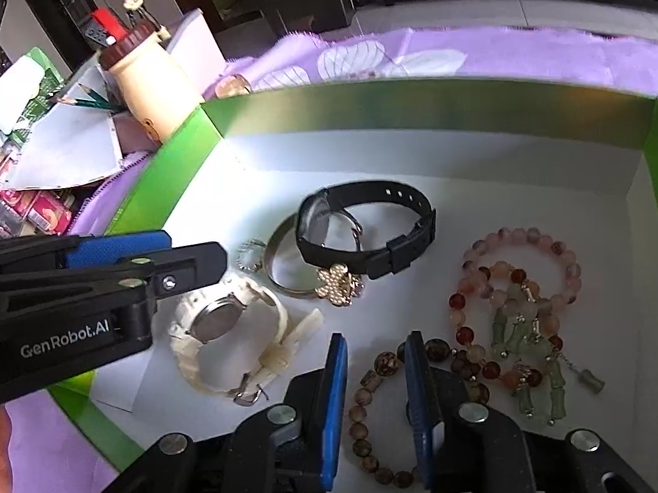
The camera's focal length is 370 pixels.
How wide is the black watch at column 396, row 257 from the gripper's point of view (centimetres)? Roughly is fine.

My estimate is 7 cm.

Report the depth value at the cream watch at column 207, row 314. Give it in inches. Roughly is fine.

It's about 7 in away.

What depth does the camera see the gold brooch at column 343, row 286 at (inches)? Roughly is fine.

7 in, roughly.

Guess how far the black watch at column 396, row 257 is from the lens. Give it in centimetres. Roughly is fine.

About 18 cm from the camera.

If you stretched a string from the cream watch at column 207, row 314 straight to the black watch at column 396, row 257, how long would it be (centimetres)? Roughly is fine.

The distance is about 10 cm.

